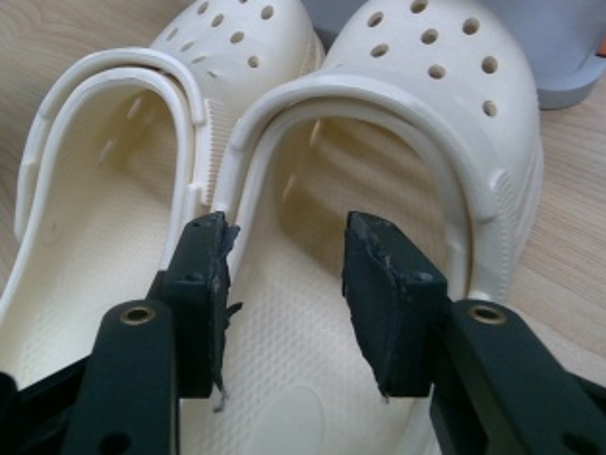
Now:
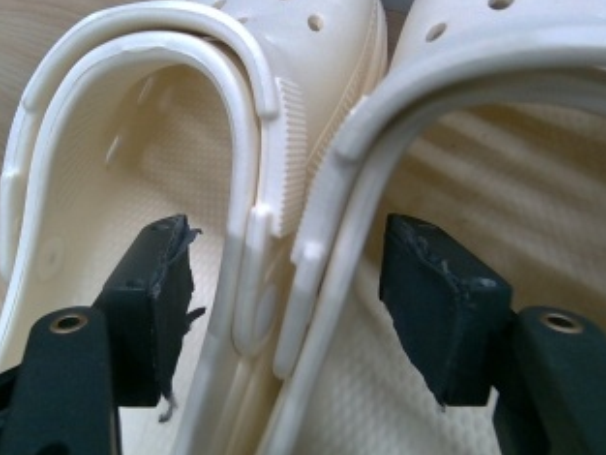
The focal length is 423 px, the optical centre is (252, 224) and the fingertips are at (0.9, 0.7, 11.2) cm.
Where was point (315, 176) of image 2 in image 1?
[222, 161]
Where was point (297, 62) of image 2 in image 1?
[232, 89]
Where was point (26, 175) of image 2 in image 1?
[38, 164]
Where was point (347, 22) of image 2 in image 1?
[279, 61]
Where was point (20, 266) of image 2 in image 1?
[30, 230]
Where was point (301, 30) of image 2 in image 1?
[242, 66]
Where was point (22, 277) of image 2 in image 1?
[31, 239]
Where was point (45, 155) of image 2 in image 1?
[53, 150]
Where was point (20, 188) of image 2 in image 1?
[34, 173]
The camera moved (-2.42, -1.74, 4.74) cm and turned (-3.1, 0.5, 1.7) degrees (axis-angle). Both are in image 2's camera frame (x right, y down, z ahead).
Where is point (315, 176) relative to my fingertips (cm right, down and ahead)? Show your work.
Same point in image 1: (222, 161)
Lens distortion: small
With the camera's turn undone = (222, 161) rotated by (3.1, -0.5, -1.7) degrees = (216, 138)
Parallax in x = 216 - 315 = -99 px
Pixels from centre = 216 - 252 = -36 px
Depth = (focal length * move right - pixels from centre * move ahead) / parallax = (423 * (-2.42) - (-36) * 4.74) / (-99) = (-1023.66 - (-170.64)) / (-99) = -853.02 / (-99) = 8.6 cm
Right of the camera = (x - centre x) * depth / focal length = (315 - 252) * 8.6 / 423 = 1.3 cm
Down from the camera = (y - centre y) * depth / focal length = (176 - 224) * 8.6 / 423 = -1.0 cm
Offset = (right, down, depth) - fingertips = (1.3, -1.0, 8.6) - (0.9, 0.7, 11.2) = (0.4, -1.7, -2.6) cm
Is that point where the fingertips would close? no
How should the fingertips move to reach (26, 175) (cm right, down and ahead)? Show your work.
Same point in image 1: (38, 164)
Lens distortion: small
With the camera's turn undone = (38, 164) rotated by (3.1, -0.5, -1.7) degrees = (29, 147)
Parallax in y = 147 - 175 = -28 px
Pixels from centre = 147 - 224 = -77 px
Depth = (focal length * move down - pixels from centre * move ahead) / parallax = (423 * (-1.74) - (-77) * 4.74) / (-28) = (-736.02 - (-364.98)) / (-28) = -371.04 / (-28) = 13.3 cm
Right of the camera = (x - centre x) * depth / focal length = (26 - 252) * 13.3 / 423 = -7.1 cm
Down from the camera = (y - centre y) * depth / focal length = (175 - 224) * 13.3 / 423 = -1.5 cm
Offset = (right, down, depth) - fingertips = (-7.1, -1.5, 13.3) - (0.9, 0.7, 11.2) = (-8.0, -2.2, 2.1) cm
Is that point where the fingertips would close? no
